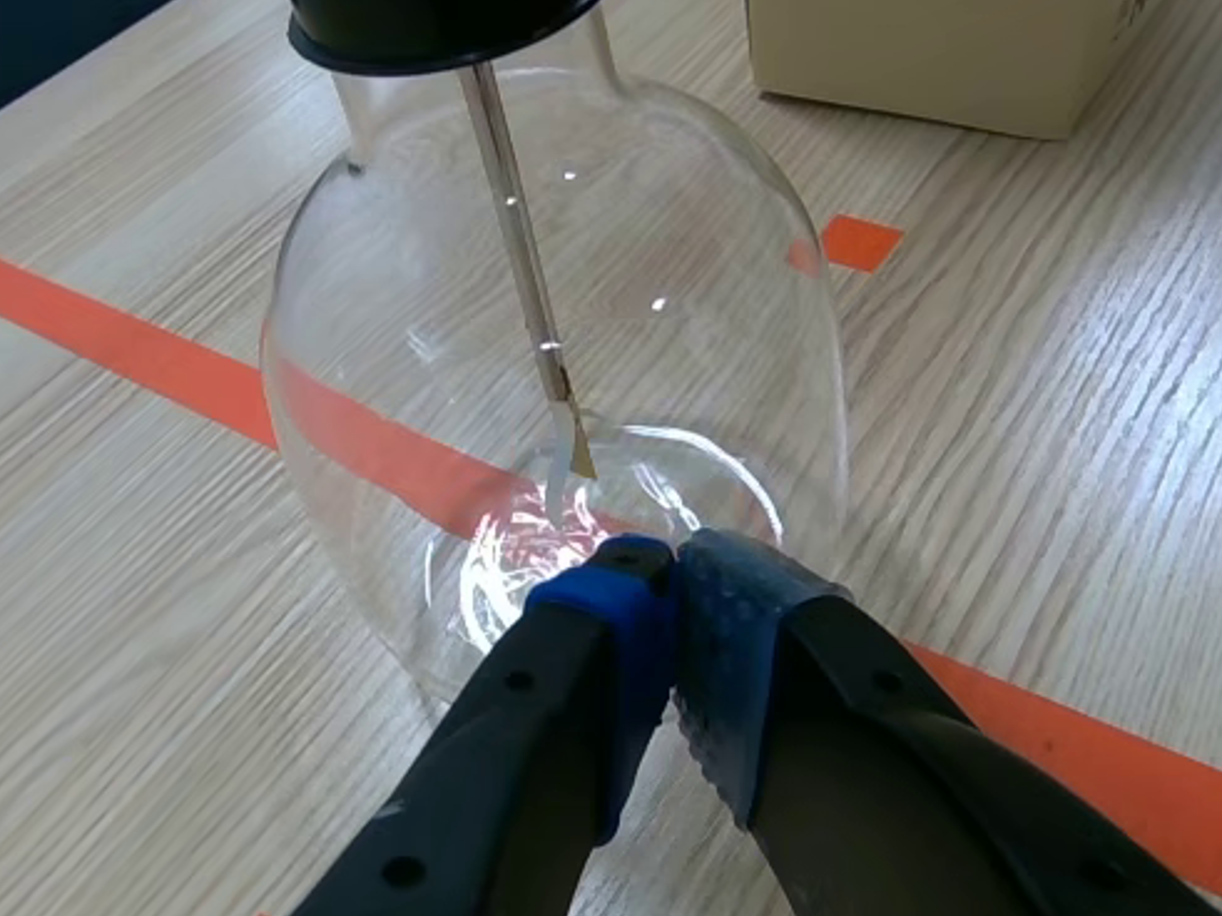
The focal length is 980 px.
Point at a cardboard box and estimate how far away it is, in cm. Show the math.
Position in the image: (991, 26)
Opposite edges: (750, 28), (1138, 28)
Size in the image = 1138 - 750 = 388 px
Real size ≈ 10.7 cm
Distance from the camera = focal length * real size / size in the image = 980 * 10.7 / 388 = 27.0 cm
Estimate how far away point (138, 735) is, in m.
0.198
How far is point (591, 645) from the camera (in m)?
0.098
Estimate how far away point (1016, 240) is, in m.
0.239
